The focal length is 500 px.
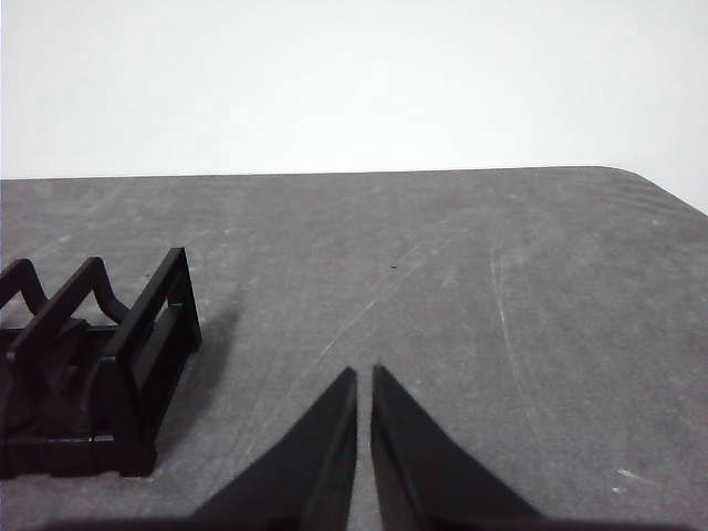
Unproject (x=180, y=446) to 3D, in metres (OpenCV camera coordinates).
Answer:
(-0.103, 0.103, 0.284)

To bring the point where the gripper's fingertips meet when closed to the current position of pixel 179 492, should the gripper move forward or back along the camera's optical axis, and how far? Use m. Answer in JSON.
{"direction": "forward", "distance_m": 0.134}

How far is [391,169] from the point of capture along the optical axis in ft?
2.375

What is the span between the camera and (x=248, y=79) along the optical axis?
26.00 inches

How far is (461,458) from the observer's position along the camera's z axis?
3.13 inches

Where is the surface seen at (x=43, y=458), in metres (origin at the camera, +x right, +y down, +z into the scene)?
(-0.166, 0.102, 0.260)

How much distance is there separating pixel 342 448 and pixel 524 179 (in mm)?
669

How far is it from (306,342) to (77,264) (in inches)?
10.24

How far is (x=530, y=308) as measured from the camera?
0.408 metres

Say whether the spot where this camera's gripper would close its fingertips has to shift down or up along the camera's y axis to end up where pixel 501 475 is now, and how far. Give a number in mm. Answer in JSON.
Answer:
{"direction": "down", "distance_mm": 82}

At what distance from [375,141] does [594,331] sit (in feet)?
1.396

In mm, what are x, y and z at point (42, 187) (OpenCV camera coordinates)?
(-430, -103, 673)

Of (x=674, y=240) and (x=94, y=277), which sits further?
(x=674, y=240)

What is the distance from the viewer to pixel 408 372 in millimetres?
338

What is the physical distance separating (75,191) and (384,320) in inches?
19.33

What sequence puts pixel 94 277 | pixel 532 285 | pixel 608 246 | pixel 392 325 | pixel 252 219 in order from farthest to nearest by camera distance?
pixel 252 219
pixel 608 246
pixel 532 285
pixel 392 325
pixel 94 277

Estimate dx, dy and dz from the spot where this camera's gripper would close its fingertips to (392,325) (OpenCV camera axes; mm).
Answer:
(22, 18, 263)

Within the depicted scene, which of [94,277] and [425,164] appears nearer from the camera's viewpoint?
[94,277]

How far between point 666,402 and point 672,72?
1.807 feet

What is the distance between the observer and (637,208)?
0.603 m

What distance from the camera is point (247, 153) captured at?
0.705 meters

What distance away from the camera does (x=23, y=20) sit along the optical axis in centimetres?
61.7

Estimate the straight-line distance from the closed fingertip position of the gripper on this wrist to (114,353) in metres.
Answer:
0.161

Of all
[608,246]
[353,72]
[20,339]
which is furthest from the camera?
[353,72]

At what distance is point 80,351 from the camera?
33.6cm

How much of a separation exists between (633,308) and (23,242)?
58.5cm

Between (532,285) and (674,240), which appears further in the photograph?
(674,240)
